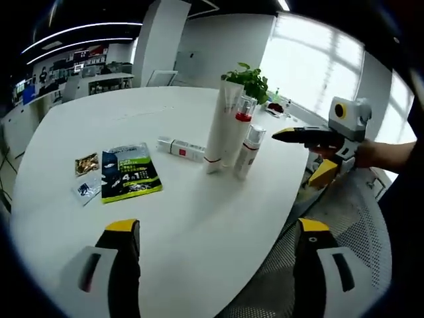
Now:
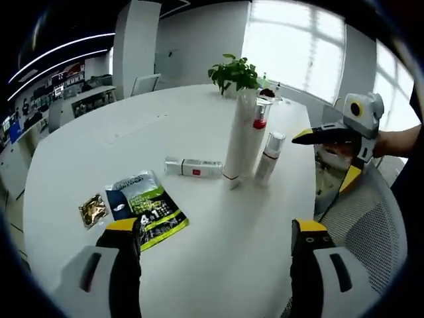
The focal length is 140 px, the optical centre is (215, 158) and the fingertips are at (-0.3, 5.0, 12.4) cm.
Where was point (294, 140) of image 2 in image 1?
[274, 136]
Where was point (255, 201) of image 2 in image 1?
[230, 188]
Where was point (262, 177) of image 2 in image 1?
[240, 167]
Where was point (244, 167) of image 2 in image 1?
[224, 155]
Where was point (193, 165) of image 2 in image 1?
[180, 145]
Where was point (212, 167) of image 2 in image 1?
[197, 151]
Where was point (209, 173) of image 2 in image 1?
[193, 156]
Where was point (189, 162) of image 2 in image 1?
[178, 143]
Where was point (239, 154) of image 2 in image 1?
[219, 140]
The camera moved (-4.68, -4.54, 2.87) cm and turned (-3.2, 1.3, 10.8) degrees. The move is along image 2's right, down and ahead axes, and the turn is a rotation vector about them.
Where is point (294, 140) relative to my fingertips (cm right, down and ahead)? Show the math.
In image 1: (274, 136)
Lens distortion: too large to triangulate
Estimated depth ≈ 23.8 cm
Right of the camera ≈ 15.3 cm
Down from the camera ≈ -3.5 cm
From the fingertips = (right, down, depth) - fingertips = (15.3, -3.5, 23.8) - (-0.3, 5.0, 12.4) = (15.6, -8.5, 11.4) cm
Between the fingers? no
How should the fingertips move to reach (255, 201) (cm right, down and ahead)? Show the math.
In image 1: (230, 188)
Lens distortion: too large to triangulate
Estimated depth ≈ 25.8 cm
Right of the camera ≈ 7.9 cm
Down from the camera ≈ 8.4 cm
From the fingertips = (right, down, depth) - fingertips = (7.9, 8.4, 25.8) - (-0.3, 5.0, 12.4) = (8.2, 3.4, 13.4) cm
Between the fingers? no
